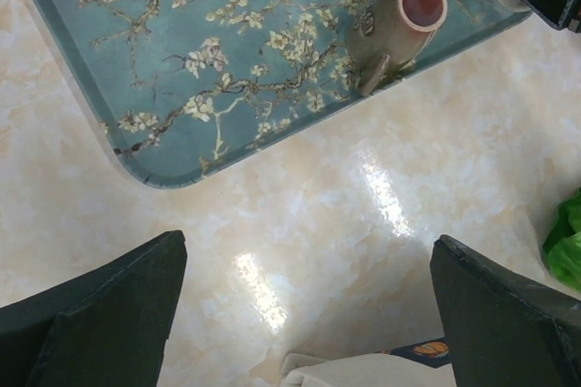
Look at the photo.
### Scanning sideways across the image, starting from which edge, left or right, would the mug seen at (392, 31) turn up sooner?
right

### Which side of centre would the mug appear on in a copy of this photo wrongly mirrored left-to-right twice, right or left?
right

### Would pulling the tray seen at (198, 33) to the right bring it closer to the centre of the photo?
yes

